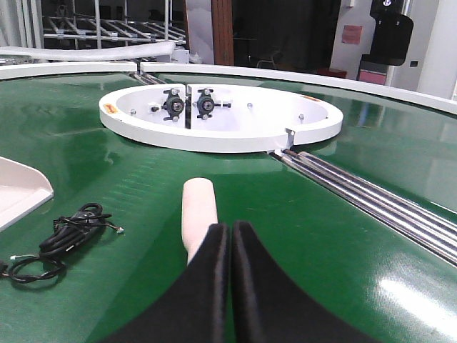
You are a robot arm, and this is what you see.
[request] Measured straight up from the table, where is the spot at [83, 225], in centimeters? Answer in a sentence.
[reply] Its height is 1.9cm.
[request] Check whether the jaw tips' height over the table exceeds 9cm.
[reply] Yes.
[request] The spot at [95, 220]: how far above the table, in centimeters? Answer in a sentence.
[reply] Its height is 1.6cm.
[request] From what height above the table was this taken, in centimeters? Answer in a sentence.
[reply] The camera is at 25.2cm.
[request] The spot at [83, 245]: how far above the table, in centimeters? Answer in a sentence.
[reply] Its height is 0.0cm.
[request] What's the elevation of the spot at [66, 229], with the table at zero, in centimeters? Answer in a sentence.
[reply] It's 2.2cm up.
